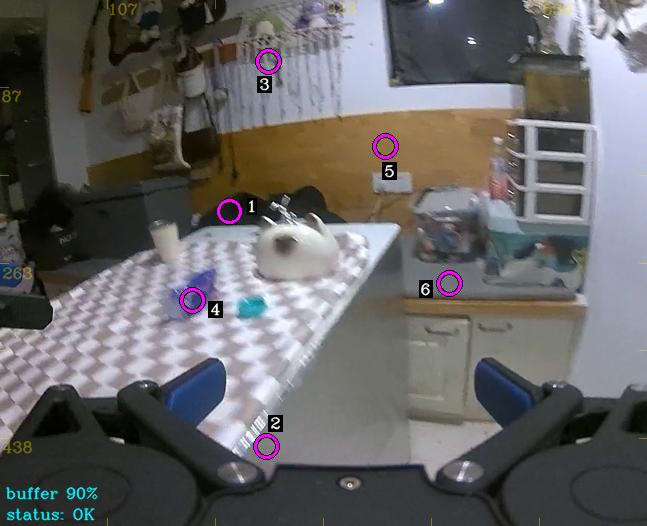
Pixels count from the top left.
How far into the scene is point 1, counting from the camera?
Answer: I'd estimate 60.9 inches.
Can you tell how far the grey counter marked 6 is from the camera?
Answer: Roughly 46.2 inches from the viewpoint.
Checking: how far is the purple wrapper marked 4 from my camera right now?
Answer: Looks like 25.6 inches.
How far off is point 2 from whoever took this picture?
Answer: About 15.6 inches.
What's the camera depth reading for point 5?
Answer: About 64.1 inches from the camera.
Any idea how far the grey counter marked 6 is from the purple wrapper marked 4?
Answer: About 32.2 inches apart.
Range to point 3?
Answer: About 65.8 inches.
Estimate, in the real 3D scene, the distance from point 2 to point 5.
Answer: It's about 57.7 inches.
